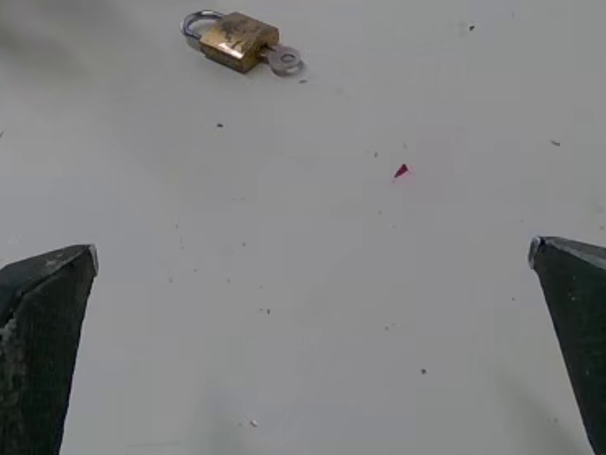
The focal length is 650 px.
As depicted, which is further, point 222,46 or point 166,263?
point 222,46

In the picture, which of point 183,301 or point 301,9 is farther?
point 301,9

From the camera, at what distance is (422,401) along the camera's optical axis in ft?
0.51

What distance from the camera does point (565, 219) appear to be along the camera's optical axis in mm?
187

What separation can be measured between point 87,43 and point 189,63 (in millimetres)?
48

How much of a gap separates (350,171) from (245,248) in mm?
43

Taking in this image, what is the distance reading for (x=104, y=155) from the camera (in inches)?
8.67

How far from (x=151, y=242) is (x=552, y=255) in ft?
0.41

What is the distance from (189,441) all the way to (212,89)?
0.427 feet

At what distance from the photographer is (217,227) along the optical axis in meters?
0.20

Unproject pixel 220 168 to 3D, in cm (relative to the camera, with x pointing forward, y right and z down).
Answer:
(21.2, -2.7, -1.9)

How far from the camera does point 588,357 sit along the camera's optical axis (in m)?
0.09

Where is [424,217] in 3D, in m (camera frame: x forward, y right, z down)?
(0.193, 0.035, -0.003)

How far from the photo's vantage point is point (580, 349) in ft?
0.30

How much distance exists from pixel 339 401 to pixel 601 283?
87mm

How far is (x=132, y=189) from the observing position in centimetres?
20.9

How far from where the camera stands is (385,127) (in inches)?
8.55

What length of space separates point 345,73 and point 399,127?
0.03 meters

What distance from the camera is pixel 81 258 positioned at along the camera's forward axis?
0.308 feet

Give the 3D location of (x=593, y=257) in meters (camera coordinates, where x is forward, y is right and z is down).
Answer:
(0.090, 0.039, 0.004)

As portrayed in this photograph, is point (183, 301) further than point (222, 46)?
No
